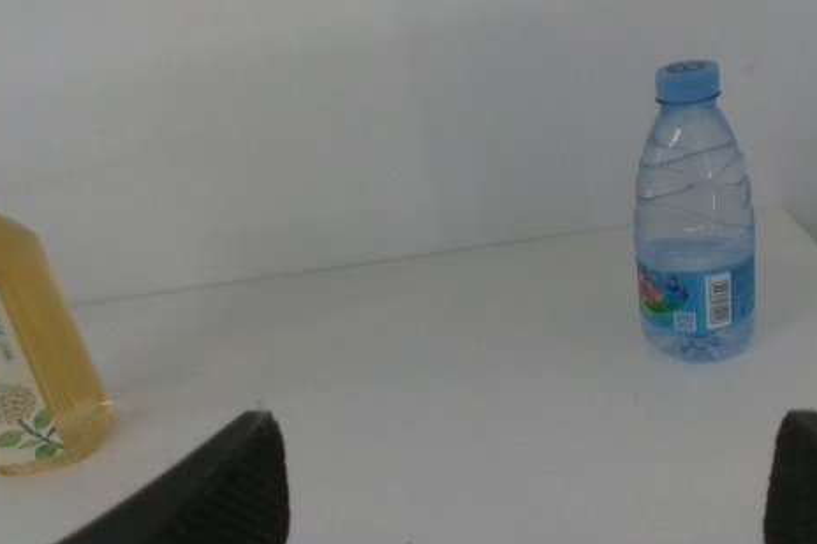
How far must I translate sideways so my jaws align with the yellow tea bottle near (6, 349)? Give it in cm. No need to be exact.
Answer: Left: 26 cm
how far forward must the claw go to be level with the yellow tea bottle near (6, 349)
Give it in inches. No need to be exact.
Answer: 11 in
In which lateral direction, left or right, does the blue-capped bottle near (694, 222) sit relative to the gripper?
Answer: Right
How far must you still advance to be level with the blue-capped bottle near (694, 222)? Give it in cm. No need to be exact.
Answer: 29 cm
